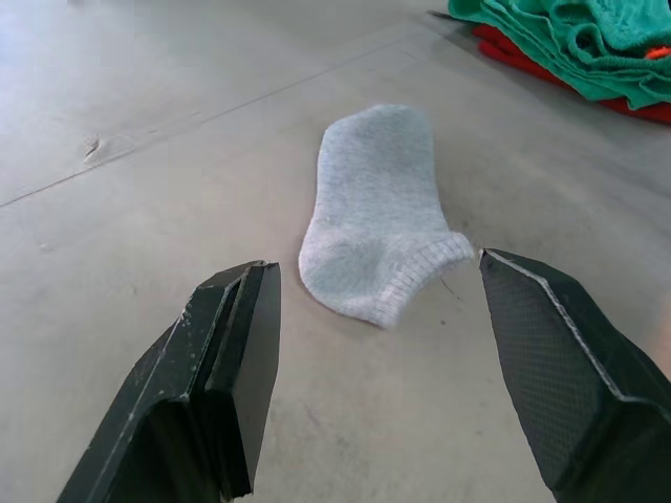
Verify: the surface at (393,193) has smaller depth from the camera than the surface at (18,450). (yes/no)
no
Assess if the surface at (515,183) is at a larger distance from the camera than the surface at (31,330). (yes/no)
yes
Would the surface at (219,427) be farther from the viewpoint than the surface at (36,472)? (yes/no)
no
